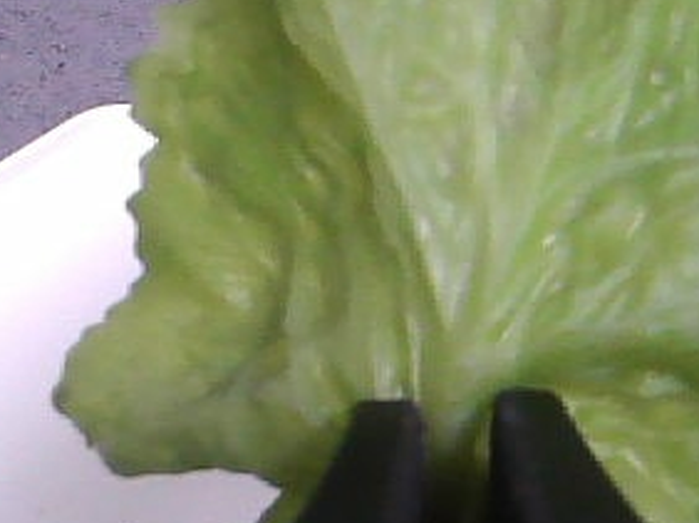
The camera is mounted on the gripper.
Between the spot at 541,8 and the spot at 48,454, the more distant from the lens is the spot at 48,454.
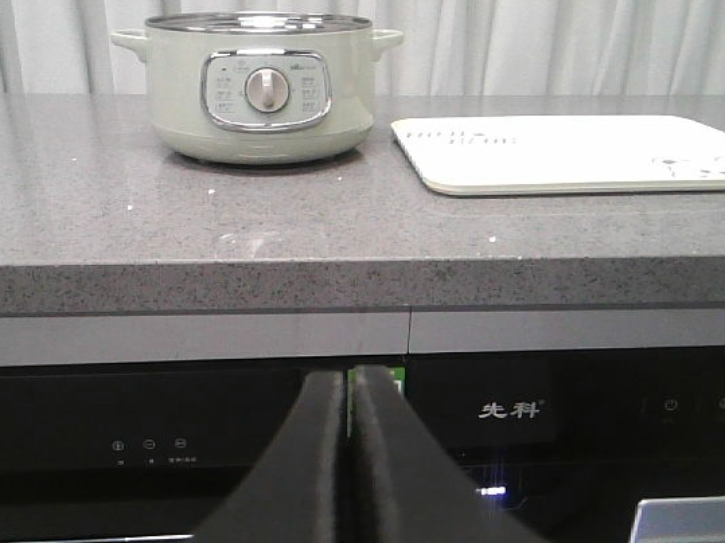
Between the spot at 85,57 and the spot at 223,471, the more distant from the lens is the spot at 85,57.
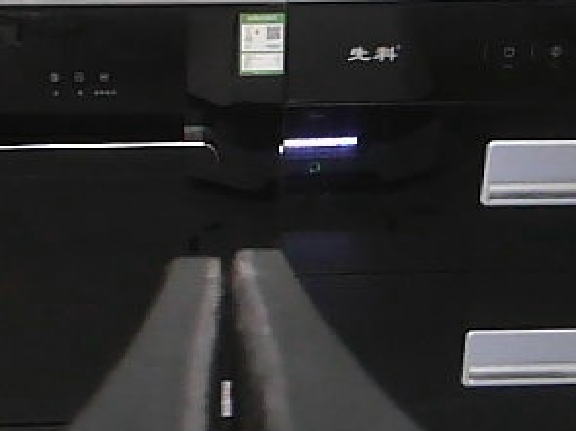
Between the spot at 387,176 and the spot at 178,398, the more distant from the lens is the spot at 387,176.
